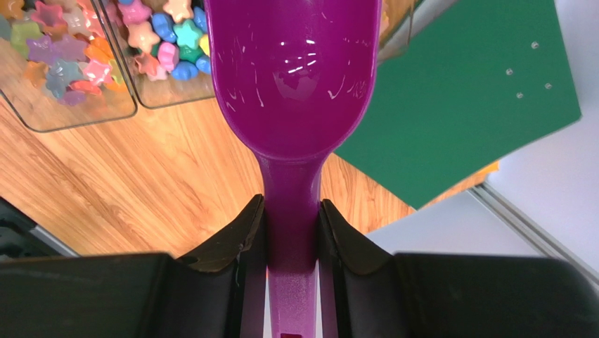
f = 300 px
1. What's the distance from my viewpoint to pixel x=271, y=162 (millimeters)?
I'd say 111 mm.
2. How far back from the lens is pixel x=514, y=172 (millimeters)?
Maybe 593 mm.
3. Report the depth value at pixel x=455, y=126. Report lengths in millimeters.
420 mm, roughly.
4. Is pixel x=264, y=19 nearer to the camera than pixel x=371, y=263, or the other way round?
The nearer one is pixel x=371, y=263.
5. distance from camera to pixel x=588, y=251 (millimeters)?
It's 535 mm away.
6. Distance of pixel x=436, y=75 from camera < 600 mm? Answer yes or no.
Yes
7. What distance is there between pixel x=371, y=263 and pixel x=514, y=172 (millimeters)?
667 mm
